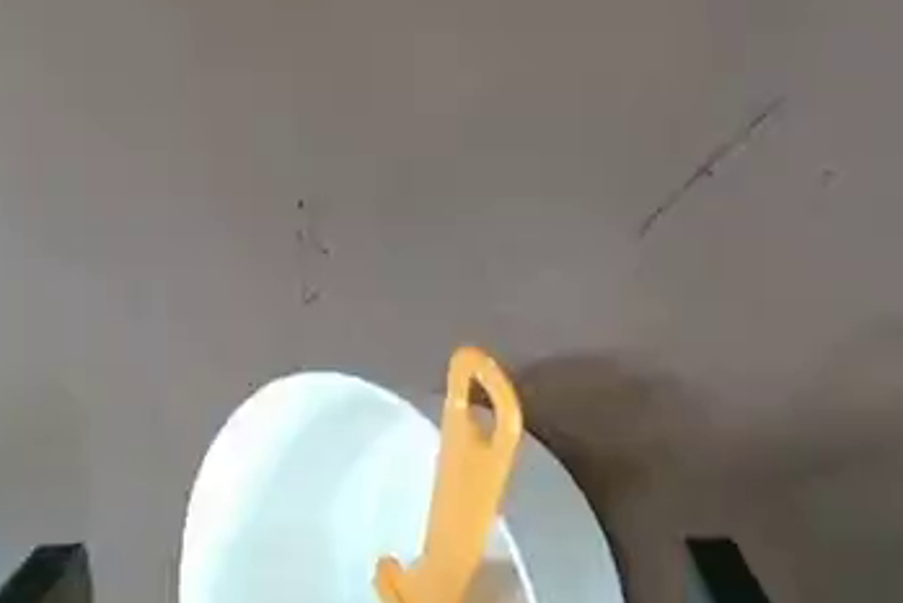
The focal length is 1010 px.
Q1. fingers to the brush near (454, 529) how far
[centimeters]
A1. 4.9 centimeters

